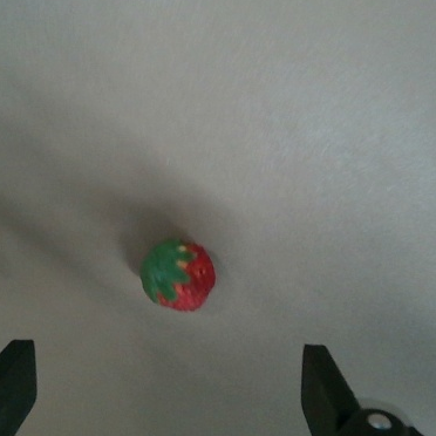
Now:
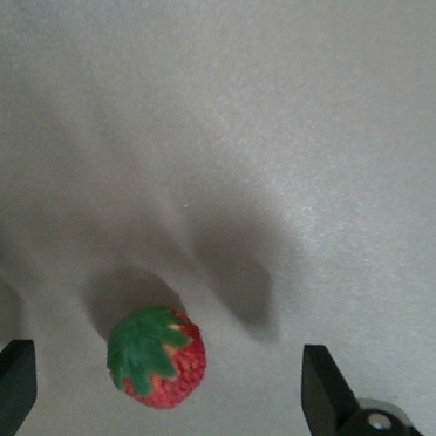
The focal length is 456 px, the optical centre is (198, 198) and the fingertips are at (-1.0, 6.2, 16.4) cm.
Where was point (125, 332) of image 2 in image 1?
[148, 261]
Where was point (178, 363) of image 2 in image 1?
[190, 272]
